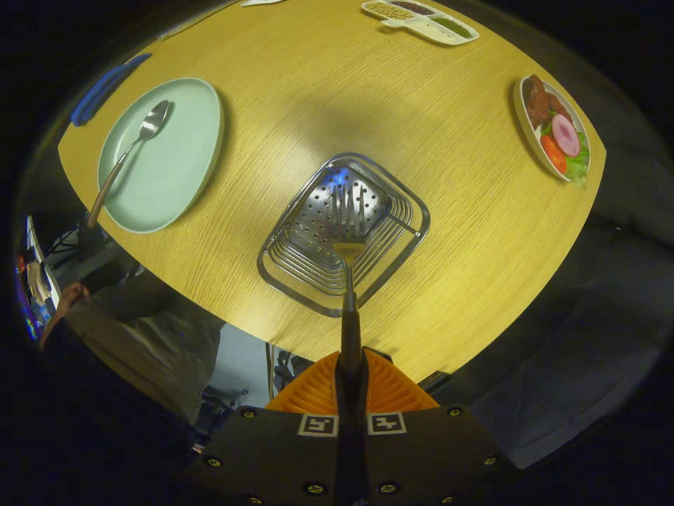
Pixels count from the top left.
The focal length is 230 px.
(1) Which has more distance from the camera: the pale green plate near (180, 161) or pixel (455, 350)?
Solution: pixel (455, 350)
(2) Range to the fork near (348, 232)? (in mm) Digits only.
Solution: 225
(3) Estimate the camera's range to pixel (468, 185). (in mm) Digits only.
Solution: 213
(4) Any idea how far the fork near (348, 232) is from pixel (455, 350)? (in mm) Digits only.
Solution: 300
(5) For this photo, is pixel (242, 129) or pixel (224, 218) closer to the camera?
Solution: pixel (242, 129)
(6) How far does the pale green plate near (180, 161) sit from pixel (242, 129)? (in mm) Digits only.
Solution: 80
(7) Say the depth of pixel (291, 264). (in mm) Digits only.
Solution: 241
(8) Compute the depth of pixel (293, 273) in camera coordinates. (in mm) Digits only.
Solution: 247
